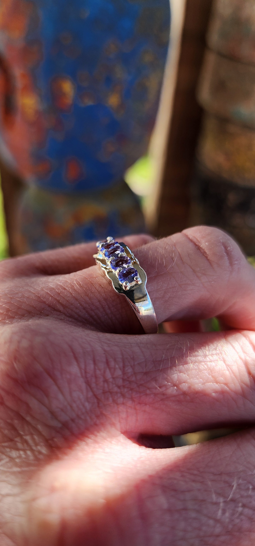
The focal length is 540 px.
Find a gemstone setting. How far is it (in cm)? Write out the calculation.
Pixel: (118, 262)
Edge pixels: (100, 241), (136, 284)
Apparent size = √((136 − 100)² + (284 − 241)²) = 56 px
Physical size ≈ 1.0 cm
Depth = focal length × physical size / apparent size = 540 × 1.0 / 56 = 9.6 cm
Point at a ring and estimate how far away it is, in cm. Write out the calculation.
Pixel: (127, 279)
Edge pixels: (106, 239), (156, 332)
Apparent size = √((156 − 106)² + (332 − 239)²) = 106 px
Physical size ≈ 1.9 cm
Depth = focal length × physical size / apparent size = 540 × 1.9 / 106 = 9.7 cm
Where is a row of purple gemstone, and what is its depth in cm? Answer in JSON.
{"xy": [119, 261], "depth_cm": 9.9}
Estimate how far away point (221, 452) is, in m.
0.086
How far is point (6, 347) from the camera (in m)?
0.084
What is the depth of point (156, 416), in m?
0.088
